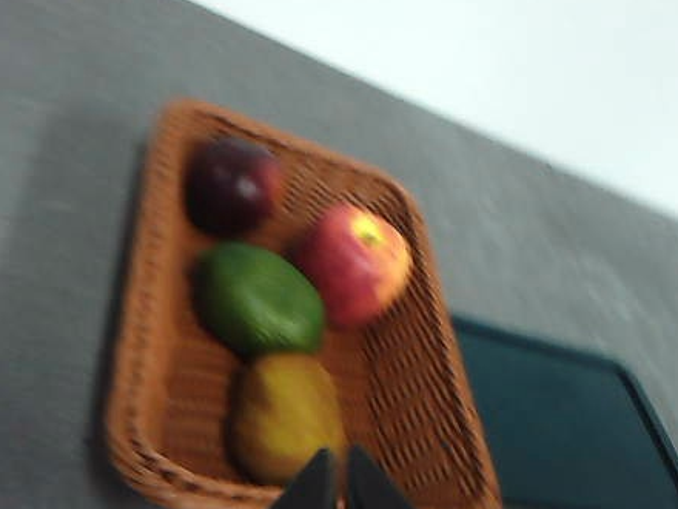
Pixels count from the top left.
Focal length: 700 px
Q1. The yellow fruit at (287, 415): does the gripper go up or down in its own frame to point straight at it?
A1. To aim directly at the yellow fruit at (287, 415), the end effector must shift, in its own frame, down.

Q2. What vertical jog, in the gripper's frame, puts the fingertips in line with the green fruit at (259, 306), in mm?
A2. The up/down move of the end effector in its own frame that lines it up with the green fruit at (259, 306) is 61 millimeters down.

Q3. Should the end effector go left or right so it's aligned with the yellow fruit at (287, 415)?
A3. Looks like left.

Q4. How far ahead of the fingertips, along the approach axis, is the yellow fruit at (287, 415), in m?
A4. It's 0.186 meters.

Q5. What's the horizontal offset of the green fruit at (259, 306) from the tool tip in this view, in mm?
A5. It comes to 44 millimeters to the left.

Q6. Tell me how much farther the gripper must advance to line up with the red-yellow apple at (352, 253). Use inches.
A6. 11.4 inches or so.

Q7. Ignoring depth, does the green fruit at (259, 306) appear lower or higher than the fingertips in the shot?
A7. The green fruit at (259, 306) is higher in the shot.

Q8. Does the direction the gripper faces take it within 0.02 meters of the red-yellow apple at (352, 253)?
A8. No

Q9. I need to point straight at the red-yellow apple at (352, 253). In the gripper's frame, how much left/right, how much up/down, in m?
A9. Shift 0.005 meters to the right and 0.047 meters down.

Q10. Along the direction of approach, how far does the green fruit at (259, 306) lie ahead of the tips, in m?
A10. The green fruit at (259, 306) is 0.240 meters ahead.

